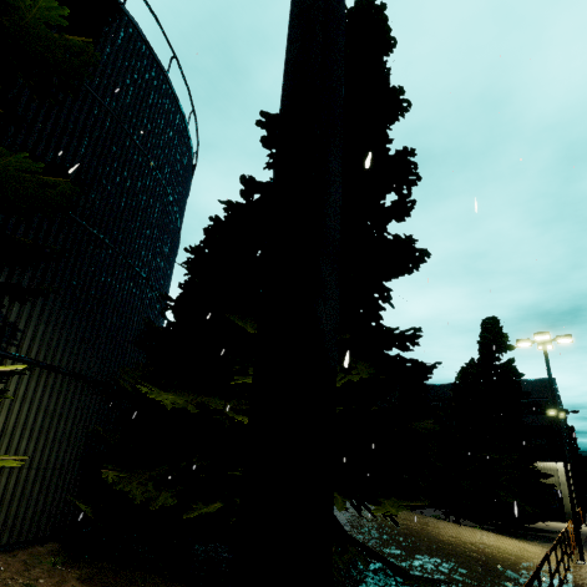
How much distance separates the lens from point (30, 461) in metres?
7.04

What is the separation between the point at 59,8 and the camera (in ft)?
12.3

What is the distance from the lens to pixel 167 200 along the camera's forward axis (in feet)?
40.9

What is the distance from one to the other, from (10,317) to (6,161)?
4517 millimetres

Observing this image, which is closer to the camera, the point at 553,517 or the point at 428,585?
the point at 428,585

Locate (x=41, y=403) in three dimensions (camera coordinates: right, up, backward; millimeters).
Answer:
(-4735, -2068, -7350)

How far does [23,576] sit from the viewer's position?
5747 millimetres

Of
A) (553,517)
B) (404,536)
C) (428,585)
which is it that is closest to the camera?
(428,585)

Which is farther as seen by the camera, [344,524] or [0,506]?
[344,524]

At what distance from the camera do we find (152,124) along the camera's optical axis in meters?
11.4

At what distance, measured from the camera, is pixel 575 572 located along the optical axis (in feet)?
49.1

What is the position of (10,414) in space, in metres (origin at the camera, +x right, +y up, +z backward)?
(-4.90, -2.10, -6.75)

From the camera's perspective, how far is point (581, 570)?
15354 millimetres

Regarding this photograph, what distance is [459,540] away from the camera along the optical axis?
16.1m

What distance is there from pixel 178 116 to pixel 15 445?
10646 millimetres

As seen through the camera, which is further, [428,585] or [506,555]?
[506,555]

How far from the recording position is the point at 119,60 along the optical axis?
10.2 m

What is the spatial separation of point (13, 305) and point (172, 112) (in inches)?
326

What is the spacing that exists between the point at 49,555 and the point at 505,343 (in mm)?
29716

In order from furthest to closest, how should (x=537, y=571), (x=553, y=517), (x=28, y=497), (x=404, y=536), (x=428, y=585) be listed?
(x=553, y=517)
(x=404, y=536)
(x=537, y=571)
(x=28, y=497)
(x=428, y=585)

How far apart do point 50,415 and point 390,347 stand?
6900 millimetres

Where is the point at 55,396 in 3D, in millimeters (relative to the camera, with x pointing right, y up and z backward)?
(-4655, -2028, -7650)

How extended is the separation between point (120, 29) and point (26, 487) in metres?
10.8
